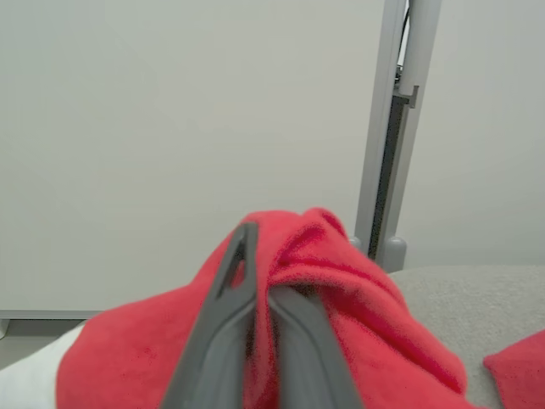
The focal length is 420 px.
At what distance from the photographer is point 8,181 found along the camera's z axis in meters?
0.660

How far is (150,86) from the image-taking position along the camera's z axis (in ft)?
2.003

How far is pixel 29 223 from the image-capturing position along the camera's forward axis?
27.28 inches

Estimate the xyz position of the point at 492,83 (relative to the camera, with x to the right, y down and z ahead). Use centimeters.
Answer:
(33.2, -18.2, 62.9)

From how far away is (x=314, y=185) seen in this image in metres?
0.691

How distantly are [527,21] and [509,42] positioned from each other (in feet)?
0.113

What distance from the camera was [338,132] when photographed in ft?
2.148

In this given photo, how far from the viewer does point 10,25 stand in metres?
0.565

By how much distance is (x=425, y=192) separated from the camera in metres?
0.706

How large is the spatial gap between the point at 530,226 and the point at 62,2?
2.728ft

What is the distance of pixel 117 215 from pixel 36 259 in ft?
0.585

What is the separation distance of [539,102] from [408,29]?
0.240 meters

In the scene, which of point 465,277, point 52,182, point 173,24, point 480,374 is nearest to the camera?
point 480,374

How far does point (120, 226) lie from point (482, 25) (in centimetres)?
64.2

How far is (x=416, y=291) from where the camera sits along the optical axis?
421 mm

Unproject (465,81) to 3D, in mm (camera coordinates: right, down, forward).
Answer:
(289, -185, 627)

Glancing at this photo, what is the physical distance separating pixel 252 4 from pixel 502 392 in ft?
1.744

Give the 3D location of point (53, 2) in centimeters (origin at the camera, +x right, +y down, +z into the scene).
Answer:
(-29.9, -27.5, 55.7)

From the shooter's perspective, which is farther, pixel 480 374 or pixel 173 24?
pixel 173 24

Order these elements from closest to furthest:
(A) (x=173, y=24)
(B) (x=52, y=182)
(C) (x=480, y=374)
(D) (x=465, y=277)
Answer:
(C) (x=480, y=374) < (D) (x=465, y=277) < (A) (x=173, y=24) < (B) (x=52, y=182)

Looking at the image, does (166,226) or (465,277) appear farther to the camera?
(166,226)

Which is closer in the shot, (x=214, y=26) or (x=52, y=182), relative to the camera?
(x=214, y=26)

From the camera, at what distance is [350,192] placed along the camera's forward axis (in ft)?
2.296
